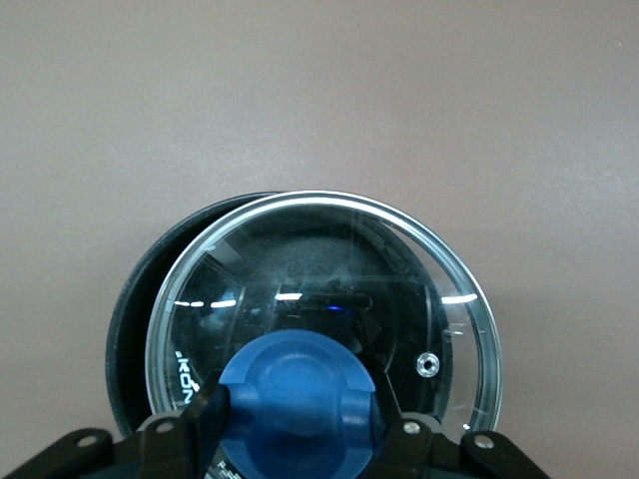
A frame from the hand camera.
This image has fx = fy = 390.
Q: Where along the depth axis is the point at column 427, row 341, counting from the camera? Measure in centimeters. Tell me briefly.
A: The point at column 427, row 341 is at a depth of 19.1 cm.
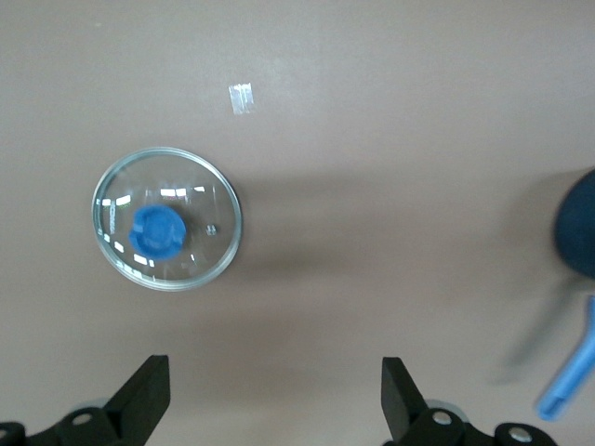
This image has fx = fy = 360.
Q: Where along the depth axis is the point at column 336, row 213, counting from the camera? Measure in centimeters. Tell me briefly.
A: The point at column 336, row 213 is at a depth of 44.5 cm.
